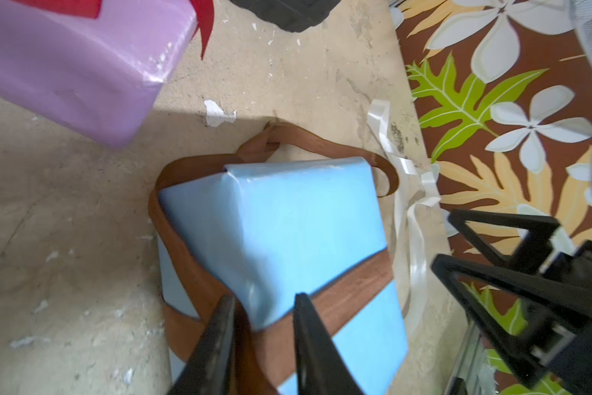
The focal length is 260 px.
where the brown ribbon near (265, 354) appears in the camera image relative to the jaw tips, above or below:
below
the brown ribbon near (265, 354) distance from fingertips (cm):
1.7
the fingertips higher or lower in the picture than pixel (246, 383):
higher
